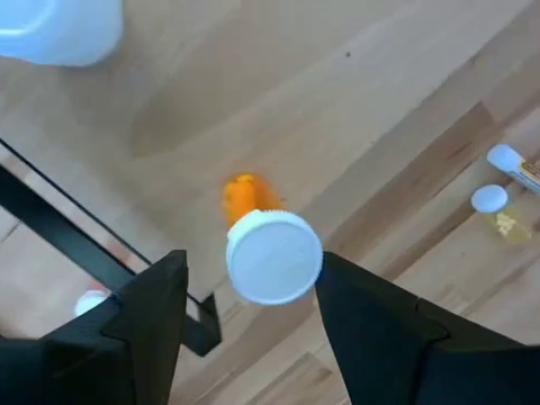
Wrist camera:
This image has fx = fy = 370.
If someone said the white bottle located at (506, 159) is farther from the camera than the white cap located at (273, 252), would they be right or wrong?
=> Right.
For the white bottle located at (506, 159) and the white cap located at (273, 252) to be equally far from the camera by moving only the white bottle located at (506, 159), should the white bottle located at (506, 159) go away from the camera or toward the camera?
=> Toward the camera.
If you number the objects in this photo along a horizontal line so that the white cap located at (273, 252) gets a larger number than the white bottle located at (506, 159), do you start counting from the right or left?
=> Right.
If this image were projected onto a thin translucent screen, which side of the white cap located at (273, 252) would the white bottle located at (506, 159) seem to be on, right or left, to someone standing behind the screen?
=> Left.
